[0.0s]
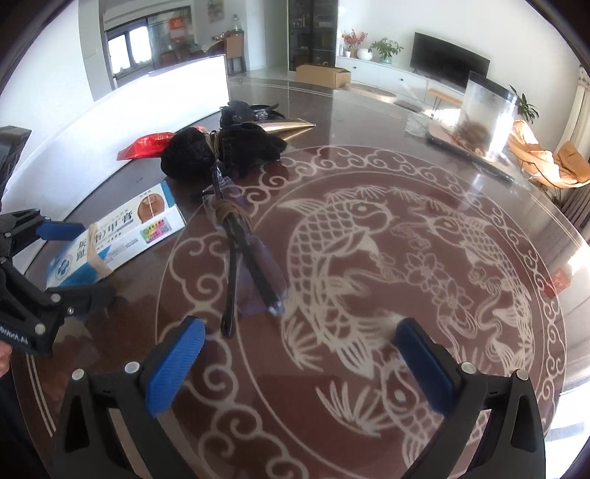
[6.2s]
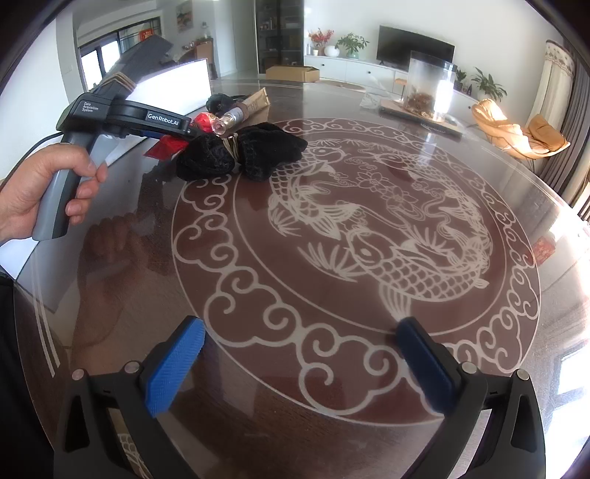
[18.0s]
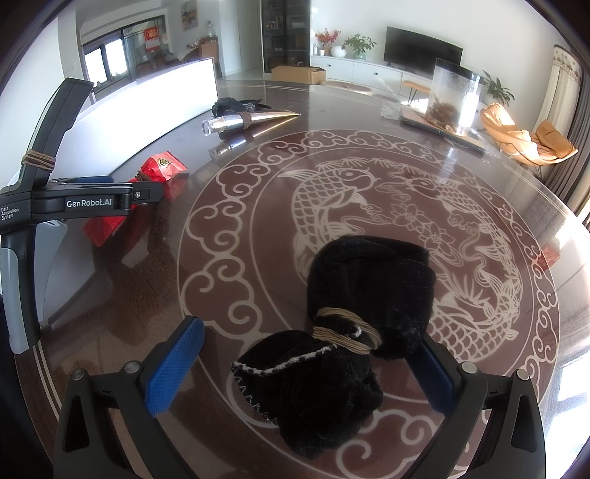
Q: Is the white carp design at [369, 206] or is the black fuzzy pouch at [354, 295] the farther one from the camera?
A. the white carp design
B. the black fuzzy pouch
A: A
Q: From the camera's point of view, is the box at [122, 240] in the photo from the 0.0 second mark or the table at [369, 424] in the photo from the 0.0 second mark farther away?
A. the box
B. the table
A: A
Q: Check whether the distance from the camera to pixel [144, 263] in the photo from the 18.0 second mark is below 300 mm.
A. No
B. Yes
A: B
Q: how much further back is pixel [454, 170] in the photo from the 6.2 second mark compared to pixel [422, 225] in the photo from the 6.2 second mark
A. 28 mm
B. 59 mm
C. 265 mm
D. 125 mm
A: B
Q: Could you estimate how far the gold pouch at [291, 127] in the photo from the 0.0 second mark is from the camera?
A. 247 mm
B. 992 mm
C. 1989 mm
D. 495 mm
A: A
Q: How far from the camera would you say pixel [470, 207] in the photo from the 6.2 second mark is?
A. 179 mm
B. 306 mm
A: A
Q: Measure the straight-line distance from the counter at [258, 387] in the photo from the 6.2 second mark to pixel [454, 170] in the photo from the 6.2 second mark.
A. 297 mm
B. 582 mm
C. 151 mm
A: A
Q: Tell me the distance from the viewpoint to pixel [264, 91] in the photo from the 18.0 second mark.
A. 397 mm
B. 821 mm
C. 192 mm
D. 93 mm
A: A
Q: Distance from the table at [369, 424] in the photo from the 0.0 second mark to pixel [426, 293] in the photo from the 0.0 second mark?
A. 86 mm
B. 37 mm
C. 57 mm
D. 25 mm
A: A
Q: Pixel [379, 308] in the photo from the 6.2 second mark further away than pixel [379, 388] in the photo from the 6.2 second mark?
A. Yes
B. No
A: A
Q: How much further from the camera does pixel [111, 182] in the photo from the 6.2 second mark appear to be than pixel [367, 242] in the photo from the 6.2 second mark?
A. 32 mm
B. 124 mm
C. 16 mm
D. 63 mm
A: D
